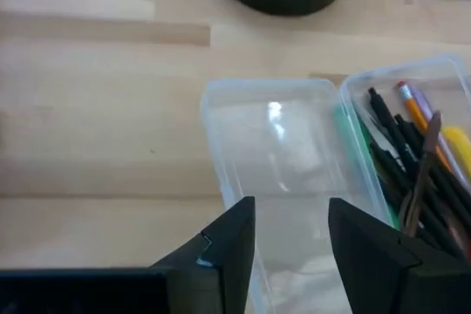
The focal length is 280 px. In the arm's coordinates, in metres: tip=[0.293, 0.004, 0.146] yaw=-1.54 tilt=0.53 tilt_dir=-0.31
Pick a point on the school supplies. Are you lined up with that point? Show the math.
School supplies: pixel (430, 174)
Going straight down, the gripper lands at: (247, 205)
Offset right in the image ≈ 0.169 m
Offset up in the image ≈ 0.026 m
Image right, in the arm's axes = (cos(yaw), sin(yaw)) = (cos(-1.54), sin(-1.54)) = (0.031, -1.000)
Image up, in the arm's axes = (-sin(yaw), cos(yaw)) = (1.000, 0.031)
Move = offset right × image right + offset up × image up = 0.169 × (0.031, -1.000) + 0.026 × (1.000, 0.031) = (0.031, -0.168) m
New position = tip + move = (0.293, 0.004) + (0.031, -0.168) = (0.324, -0.164) m
Distance to move = √(0.031² + (-0.168)²) = 0.171 m
Lined up (within 0.02 m)? 0.171 ≥ 0.02, so no
